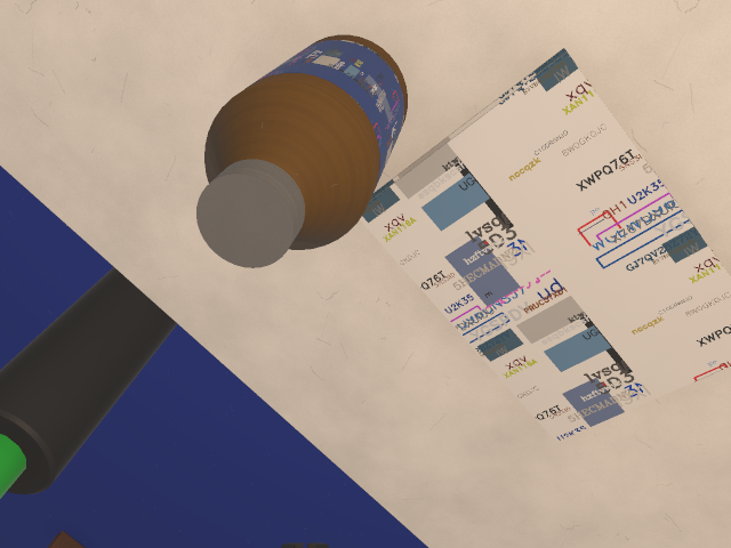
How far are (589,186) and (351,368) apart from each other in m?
0.173

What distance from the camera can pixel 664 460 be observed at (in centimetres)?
38.0

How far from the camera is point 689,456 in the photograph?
0.376 metres

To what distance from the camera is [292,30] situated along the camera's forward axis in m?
0.299

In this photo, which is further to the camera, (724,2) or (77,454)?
(77,454)

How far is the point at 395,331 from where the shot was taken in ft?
1.215

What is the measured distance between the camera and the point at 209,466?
5.093ft

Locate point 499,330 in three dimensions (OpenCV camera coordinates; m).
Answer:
(0.071, 0.030, 0.344)

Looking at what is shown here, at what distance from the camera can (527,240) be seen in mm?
317

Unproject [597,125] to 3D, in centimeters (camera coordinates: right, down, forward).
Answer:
(10.1, -6.5, 28.6)

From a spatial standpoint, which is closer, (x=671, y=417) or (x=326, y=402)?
(x=671, y=417)

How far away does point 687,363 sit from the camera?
0.335 metres

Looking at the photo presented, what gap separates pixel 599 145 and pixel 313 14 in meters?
0.143

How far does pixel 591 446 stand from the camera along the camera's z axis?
385mm

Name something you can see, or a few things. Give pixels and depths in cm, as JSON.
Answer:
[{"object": "book", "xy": [564, 256], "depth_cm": 31.8}, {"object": "bottle", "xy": [300, 151], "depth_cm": 19.6}]

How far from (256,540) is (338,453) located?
4.550 feet

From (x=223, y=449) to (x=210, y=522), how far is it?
279 millimetres
